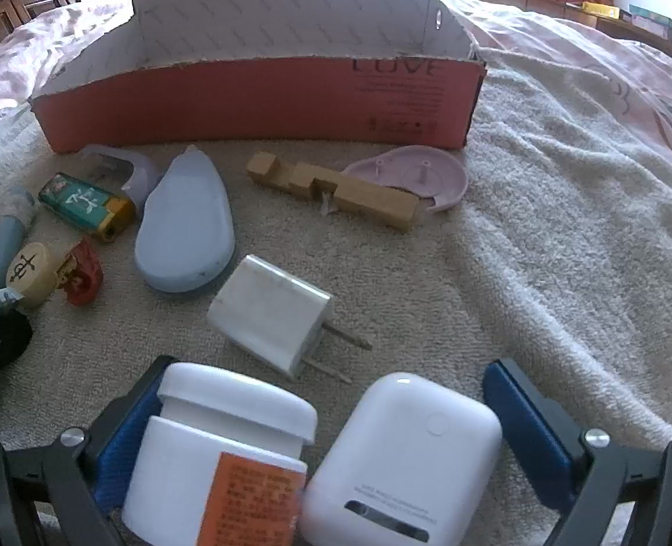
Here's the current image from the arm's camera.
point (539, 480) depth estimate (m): 0.067
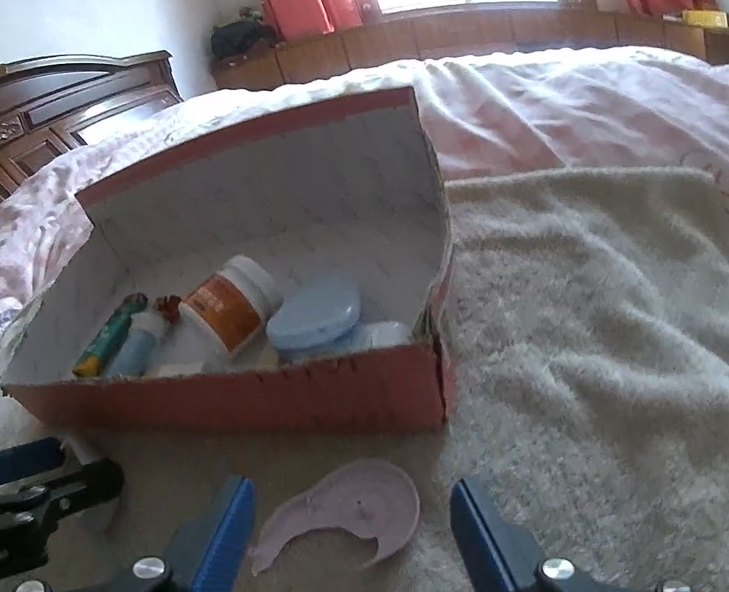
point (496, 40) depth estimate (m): 1.926
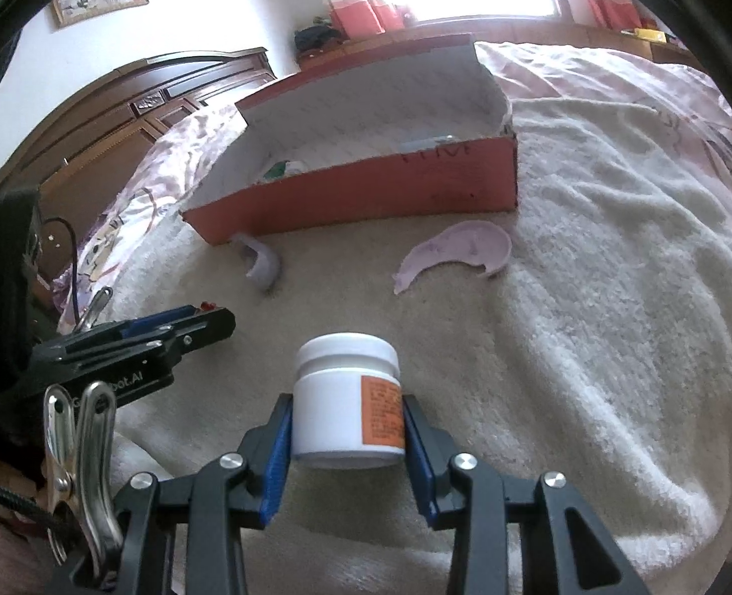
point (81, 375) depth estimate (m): 0.073
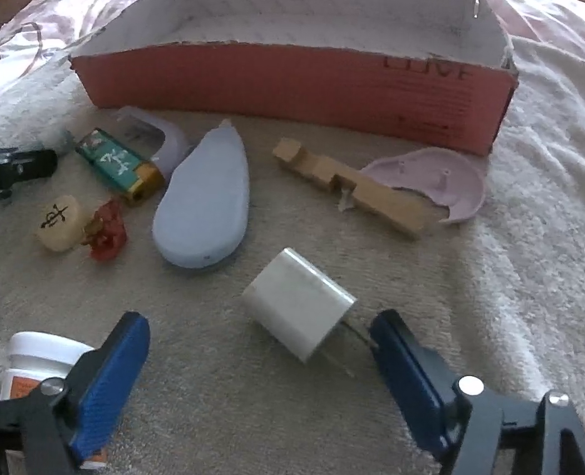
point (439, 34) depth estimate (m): 0.235
